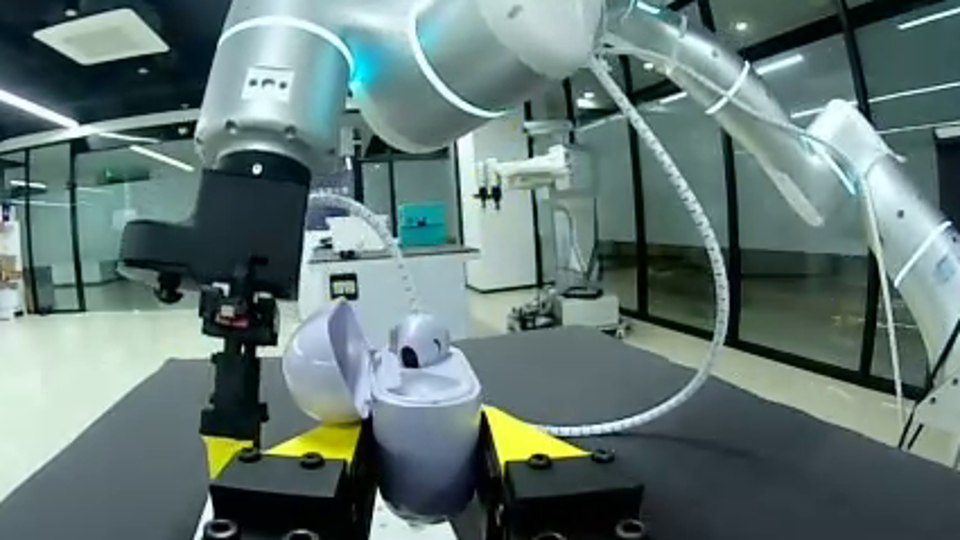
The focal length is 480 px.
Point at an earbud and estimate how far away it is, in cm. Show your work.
Position in the image: (416, 340)
Edge pixels: (391, 340), (448, 340)
Apparent span = 448 − 391 = 57 px
Real span ≈ 1.5 cm
Depth = focal length × real span ÷ apparent span = 480 × 1.5 ÷ 57 = 12.6 cm
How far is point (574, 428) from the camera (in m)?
0.385
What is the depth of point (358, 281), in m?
2.455
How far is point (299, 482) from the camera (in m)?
0.081
